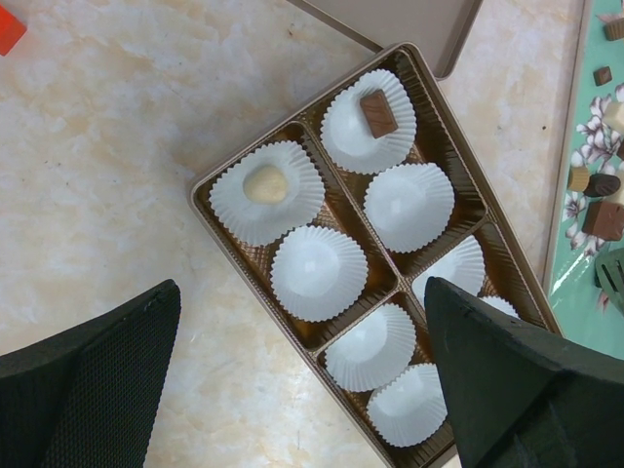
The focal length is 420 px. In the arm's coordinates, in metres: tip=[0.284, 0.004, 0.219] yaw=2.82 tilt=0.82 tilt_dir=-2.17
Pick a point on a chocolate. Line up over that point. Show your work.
Chocolate: at (606, 218)
Where the gripper would land: (235, 238)
Error right in the image ≈ 0.377 m
Error up in the image ≈ 0.011 m
Image right, in the arm's axes = (cos(yaw), sin(yaw)) = (cos(2.82), sin(2.82)) = (-0.949, 0.316)
Image up, in the arm's axes = (-sin(yaw), cos(yaw)) = (-0.316, -0.949)
Move = error right × image right + error up × image up = 0.377 × (-0.949, 0.316) + 0.011 × (-0.316, -0.949) = (-0.361, 0.109) m
Target = tip + move = (0.284, 0.004) + (-0.361, 0.109) = (-0.077, 0.113) m
Distance to move = √((-0.361)² + 0.109²) = 0.377 m
Already lined up (within 0.02 m)? 0.377 ≥ 0.02, so no
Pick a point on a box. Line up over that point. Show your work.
Box: at (470, 200)
Where the gripper would land: (235, 238)
Error right in the image ≈ 0.198 m
Error up in the image ≈ 0.029 m
Image right, in the arm's axes = (cos(yaw), sin(yaw)) = (cos(2.82), sin(2.82)) = (-0.949, 0.316)
Image up, in the arm's axes = (-sin(yaw), cos(yaw)) = (-0.316, -0.949)
Move = error right × image right + error up × image up = 0.198 × (-0.949, 0.316) + 0.029 × (-0.316, -0.949) = (-0.197, 0.035) m
Target = tip + move = (0.284, 0.004) + (-0.197, 0.035) = (0.087, 0.039) m
Distance to move = √((-0.197)² + 0.035²) = 0.200 m
Already lined up (within 0.02 m)? 0.200 ≥ 0.02, so no
